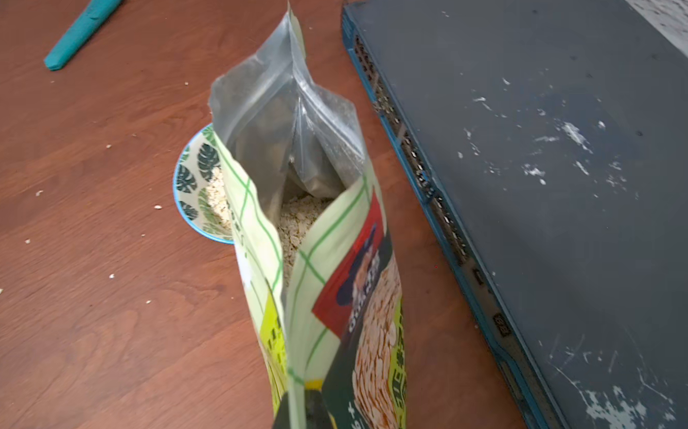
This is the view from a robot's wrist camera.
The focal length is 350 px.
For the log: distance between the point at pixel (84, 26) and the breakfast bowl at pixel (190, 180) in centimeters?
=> 30.0
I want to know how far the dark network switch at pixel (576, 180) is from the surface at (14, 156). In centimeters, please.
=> 55.2
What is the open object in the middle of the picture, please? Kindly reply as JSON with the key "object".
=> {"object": "bag of oats"}
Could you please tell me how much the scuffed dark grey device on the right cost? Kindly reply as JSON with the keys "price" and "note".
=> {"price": null, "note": "Sorry, the price can't be told from the photo."}
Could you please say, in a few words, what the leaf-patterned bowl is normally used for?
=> Holding or serving food
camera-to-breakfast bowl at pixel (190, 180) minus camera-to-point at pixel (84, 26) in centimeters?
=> -11.3
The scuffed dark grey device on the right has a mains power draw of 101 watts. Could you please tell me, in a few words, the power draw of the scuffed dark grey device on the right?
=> 101 watts
